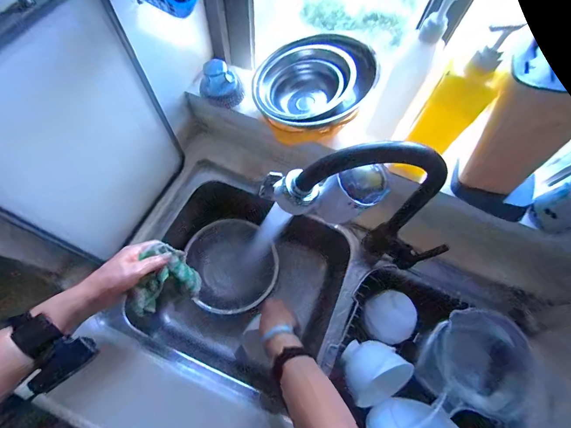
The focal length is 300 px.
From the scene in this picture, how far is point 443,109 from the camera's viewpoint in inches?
17.14

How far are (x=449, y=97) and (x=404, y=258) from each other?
28.9 cm

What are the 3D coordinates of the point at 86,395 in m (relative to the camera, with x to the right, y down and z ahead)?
(-0.318, 0.290, 0.477)

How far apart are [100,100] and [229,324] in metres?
0.529

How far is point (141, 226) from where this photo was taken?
0.596 metres

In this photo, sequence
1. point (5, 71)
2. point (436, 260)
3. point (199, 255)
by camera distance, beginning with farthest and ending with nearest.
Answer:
point (199, 255) > point (436, 260) > point (5, 71)

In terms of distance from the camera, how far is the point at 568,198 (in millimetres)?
479

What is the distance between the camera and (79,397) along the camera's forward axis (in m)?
0.472

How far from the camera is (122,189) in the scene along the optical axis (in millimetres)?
503

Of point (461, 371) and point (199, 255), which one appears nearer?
point (461, 371)

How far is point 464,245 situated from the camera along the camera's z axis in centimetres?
58.0

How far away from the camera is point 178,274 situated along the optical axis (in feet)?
1.583

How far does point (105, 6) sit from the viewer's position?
365 mm

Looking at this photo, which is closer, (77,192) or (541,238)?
(77,192)

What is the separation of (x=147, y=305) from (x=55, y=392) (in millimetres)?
199

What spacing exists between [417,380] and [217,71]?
693 millimetres

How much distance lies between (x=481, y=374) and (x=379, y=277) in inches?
9.08

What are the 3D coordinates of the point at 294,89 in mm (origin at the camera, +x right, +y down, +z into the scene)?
(18, -245, 585)

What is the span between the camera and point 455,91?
40.8 centimetres

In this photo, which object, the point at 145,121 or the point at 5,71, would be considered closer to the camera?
the point at 5,71

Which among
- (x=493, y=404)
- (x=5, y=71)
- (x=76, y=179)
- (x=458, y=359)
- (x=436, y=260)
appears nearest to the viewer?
(x=5, y=71)

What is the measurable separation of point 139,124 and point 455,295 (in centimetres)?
65.1

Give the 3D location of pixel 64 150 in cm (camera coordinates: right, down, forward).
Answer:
(-30.5, -8.8, 41.1)
